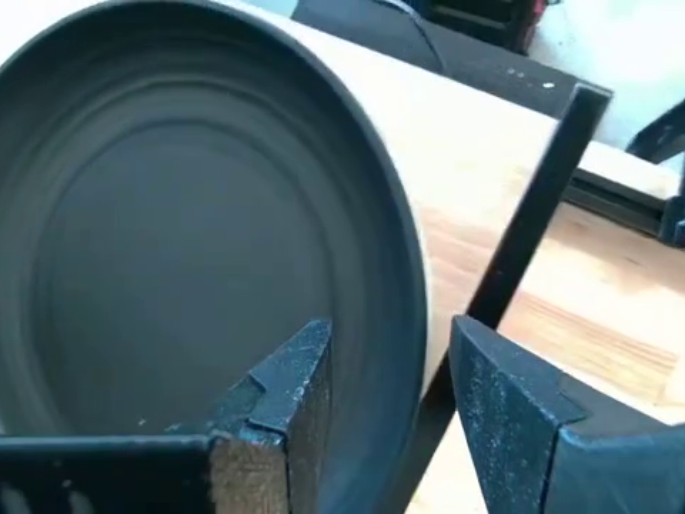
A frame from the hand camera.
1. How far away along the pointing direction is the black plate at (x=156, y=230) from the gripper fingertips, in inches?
3.2
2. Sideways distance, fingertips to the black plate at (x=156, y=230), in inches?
left: 3.5
